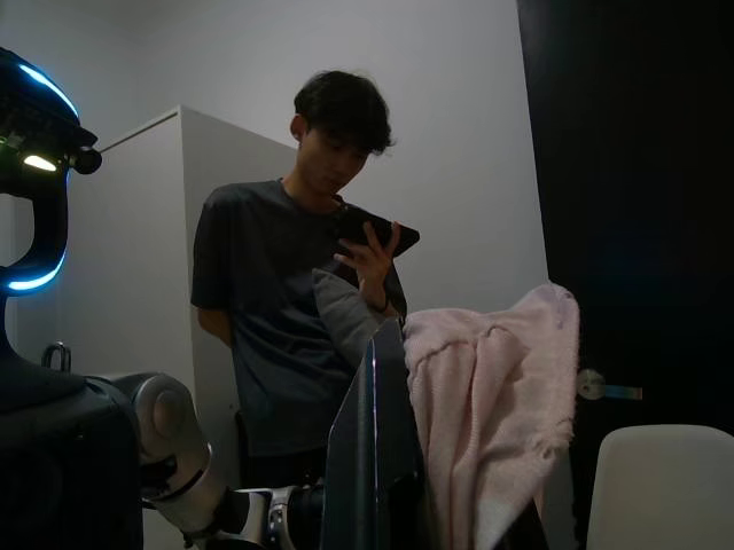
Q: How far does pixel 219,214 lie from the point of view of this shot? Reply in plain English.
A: I'd say 93.9 centimetres.
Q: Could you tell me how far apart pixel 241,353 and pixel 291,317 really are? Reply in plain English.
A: Around 13.5 centimetres, point to point.
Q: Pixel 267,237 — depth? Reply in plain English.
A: I'd estimate 94.8 centimetres.
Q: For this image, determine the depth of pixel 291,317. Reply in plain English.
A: Estimated at 93.8 centimetres.
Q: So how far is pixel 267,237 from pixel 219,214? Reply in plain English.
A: roughly 10.6 centimetres
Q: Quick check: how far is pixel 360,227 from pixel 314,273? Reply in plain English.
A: 15.1 centimetres or so.
